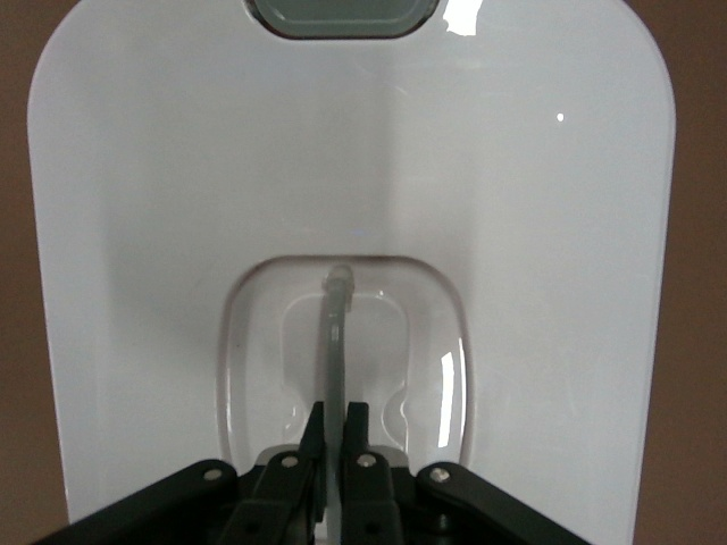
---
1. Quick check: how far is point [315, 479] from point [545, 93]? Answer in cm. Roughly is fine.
16 centimeters
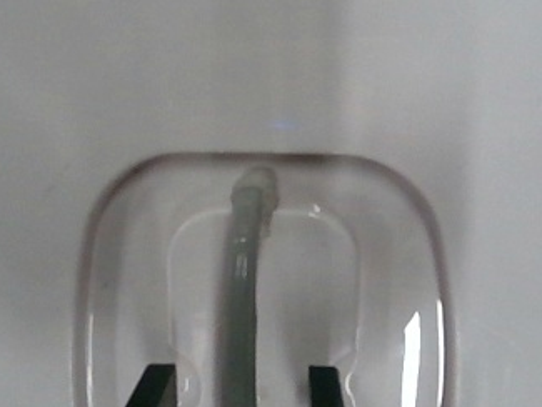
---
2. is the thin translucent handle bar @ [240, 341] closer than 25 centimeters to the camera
Yes
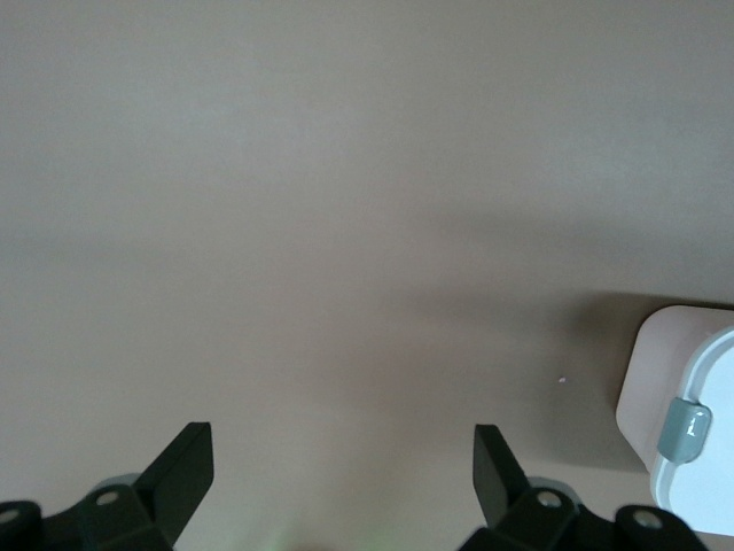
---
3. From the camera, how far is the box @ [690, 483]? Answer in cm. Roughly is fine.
45 centimeters
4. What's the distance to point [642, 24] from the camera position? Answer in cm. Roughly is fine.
49 centimeters
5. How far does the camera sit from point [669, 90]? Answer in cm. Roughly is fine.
50 centimeters
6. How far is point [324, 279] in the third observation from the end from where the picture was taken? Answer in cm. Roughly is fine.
19 centimeters
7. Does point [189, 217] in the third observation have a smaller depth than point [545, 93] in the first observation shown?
No
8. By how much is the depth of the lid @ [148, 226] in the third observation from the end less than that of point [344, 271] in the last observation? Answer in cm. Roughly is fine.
38 centimeters
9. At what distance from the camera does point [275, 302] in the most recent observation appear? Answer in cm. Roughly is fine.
58 centimeters
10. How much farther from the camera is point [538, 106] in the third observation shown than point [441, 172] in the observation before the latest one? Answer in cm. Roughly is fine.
36 centimeters
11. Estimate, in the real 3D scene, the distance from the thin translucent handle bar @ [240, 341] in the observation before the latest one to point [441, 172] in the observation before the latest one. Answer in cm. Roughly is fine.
7 centimeters
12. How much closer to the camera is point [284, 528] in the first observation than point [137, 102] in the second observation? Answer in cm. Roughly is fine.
7 centimeters
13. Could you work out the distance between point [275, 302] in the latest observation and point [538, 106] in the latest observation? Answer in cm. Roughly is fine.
40 centimeters
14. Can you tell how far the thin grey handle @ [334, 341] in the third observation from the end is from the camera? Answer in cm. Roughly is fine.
17 centimeters
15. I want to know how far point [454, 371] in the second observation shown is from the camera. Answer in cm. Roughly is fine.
17 centimeters
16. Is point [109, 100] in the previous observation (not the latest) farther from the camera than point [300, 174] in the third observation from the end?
No
